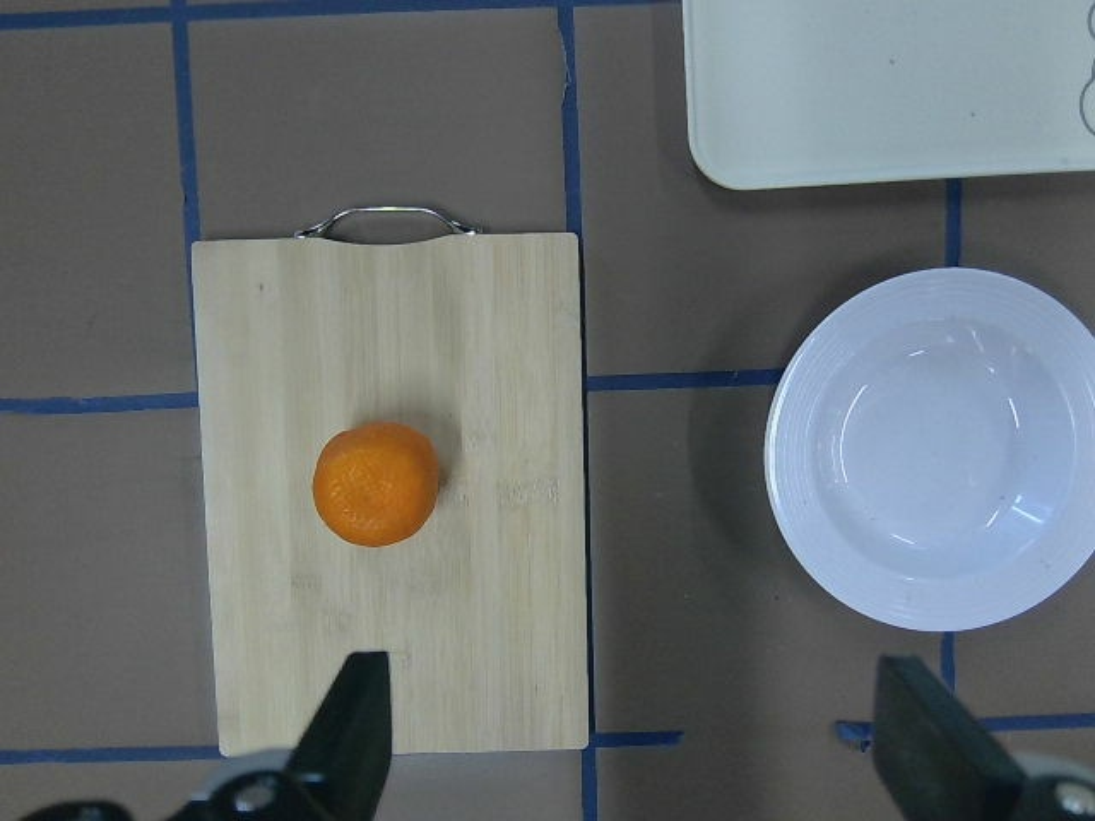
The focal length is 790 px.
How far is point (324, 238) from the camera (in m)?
0.51
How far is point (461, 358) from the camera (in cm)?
51.0
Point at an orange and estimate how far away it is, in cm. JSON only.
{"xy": [378, 471], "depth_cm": 44.9}
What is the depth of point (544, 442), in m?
0.52
